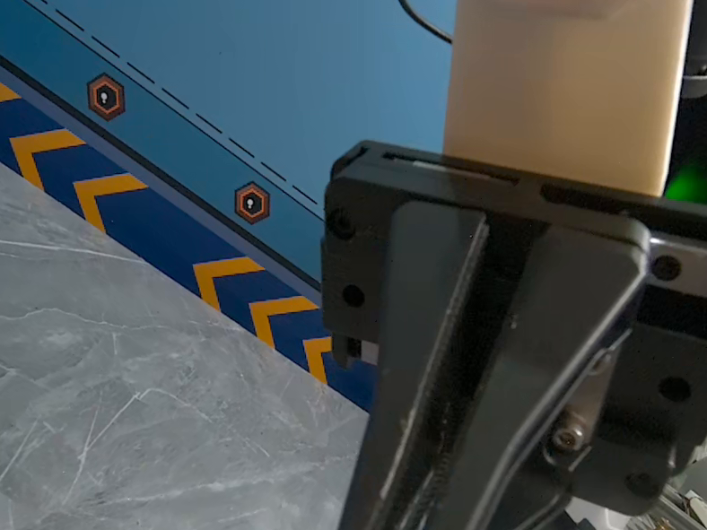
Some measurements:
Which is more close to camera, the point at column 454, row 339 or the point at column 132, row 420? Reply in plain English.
Between the point at column 132, row 420 and the point at column 454, row 339, the nearer to the camera turns out to be the point at column 454, row 339.
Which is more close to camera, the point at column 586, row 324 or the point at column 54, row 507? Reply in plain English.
Between the point at column 54, row 507 and the point at column 586, row 324, the nearer to the camera turns out to be the point at column 586, row 324.
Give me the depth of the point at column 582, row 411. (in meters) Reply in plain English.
Measured from the camera, the point at column 582, row 411 is 0.133m away.
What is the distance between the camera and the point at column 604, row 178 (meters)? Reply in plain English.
From the viewpoint of this photo, the point at column 604, row 178 is 0.133m away.
